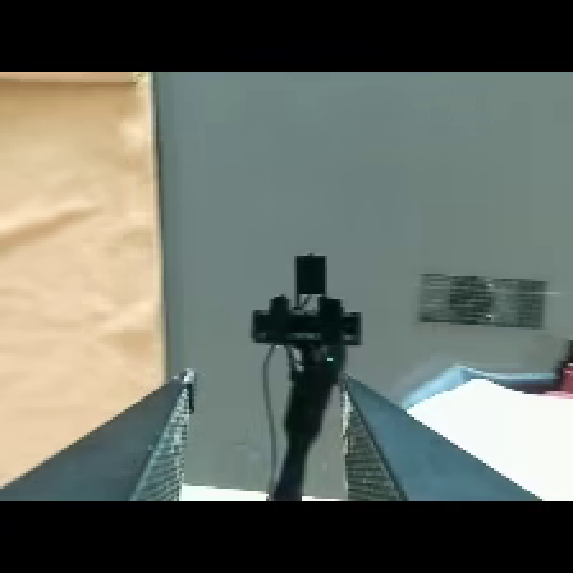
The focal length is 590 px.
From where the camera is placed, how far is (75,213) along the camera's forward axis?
424 millimetres

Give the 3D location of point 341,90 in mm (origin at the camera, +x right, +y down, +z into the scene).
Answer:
(65, -160, 413)

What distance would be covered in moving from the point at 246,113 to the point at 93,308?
0.177m

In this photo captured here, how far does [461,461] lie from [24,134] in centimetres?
40.5

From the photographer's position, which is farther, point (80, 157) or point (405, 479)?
point (80, 157)

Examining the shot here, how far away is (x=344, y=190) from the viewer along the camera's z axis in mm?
417

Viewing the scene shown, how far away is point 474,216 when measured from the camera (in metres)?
0.414

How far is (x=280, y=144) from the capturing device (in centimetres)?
41.7

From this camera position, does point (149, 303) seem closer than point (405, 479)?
No

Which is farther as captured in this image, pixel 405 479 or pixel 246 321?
pixel 246 321

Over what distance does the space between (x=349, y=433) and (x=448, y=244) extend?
0.300m

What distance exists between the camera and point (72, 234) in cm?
42.4

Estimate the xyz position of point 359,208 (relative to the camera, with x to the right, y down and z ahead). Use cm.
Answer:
(7.8, -7.8, 41.7)

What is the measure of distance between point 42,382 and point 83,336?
0.047m

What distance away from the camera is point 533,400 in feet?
1.326

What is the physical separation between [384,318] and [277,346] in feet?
0.260

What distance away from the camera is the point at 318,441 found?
16.76 inches

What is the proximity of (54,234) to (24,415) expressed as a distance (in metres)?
0.136

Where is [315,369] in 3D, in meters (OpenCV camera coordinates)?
(0.048, 0.037, 0.423)

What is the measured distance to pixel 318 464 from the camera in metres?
0.426

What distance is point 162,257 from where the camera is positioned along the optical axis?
1.392 feet
